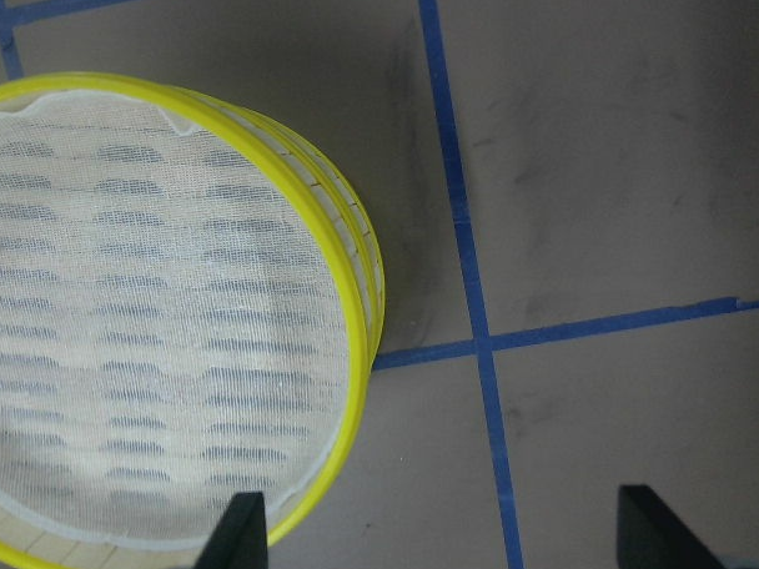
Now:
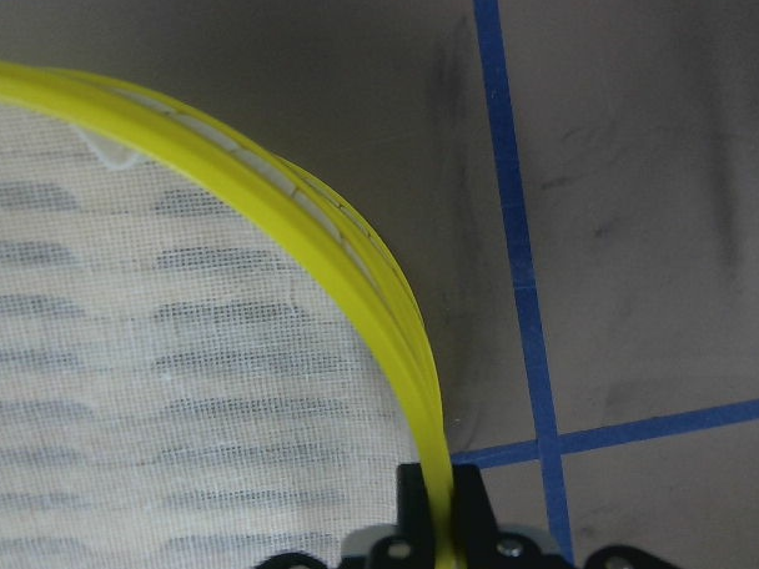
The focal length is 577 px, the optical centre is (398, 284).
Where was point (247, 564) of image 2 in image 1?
[250, 388]
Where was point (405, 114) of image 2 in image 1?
[370, 91]
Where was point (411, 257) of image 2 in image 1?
[376, 199]
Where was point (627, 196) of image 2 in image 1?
[538, 152]
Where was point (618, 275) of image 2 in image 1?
[533, 212]
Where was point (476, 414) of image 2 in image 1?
[427, 319]
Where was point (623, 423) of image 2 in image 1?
[540, 327]
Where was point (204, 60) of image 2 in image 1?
[224, 54]
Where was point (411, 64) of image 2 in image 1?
[374, 54]
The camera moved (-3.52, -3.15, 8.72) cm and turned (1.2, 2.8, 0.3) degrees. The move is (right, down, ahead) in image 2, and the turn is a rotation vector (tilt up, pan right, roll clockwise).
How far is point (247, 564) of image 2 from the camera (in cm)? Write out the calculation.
Same point in image 1: (250, 388)
Lens distortion: small
Corrected for the turn = (250, 388) rotated by (-1.2, -2.8, -0.3) degrees = (219, 403)
Disparity in y = 403 − 564 = -161 px
Pixels from centre = 403 − 284 = 119 px
Depth = (focal length × move down − pixels from centre × move ahead) ÷ disparity = (577 × (-3.15) − 119 × 8.72) ÷ (-161) = (-1817.55 − 1037.68) ÷ (-161) = -2855.23 ÷ (-161) = 17.7 cm
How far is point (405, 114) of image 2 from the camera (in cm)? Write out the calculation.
Same point in image 1: (370, 91)
Lens distortion: small
Corrected for the turn = (370, 91) rotated by (-1.2, -2.8, -0.3) degrees = (341, 104)
Disparity in x = 341 − 405 = -64 px
Pixels from centre = 341 − 398 = -57 px
Depth = (focal length × move right − pixels from centre × move ahead) ÷ disparity = (577 × (-3.52) − (-57) × 8.72) ÷ (-64) = (-2031.04 − (-497.04)) ÷ (-64) = -1534 ÷ (-64) = 24.0 cm
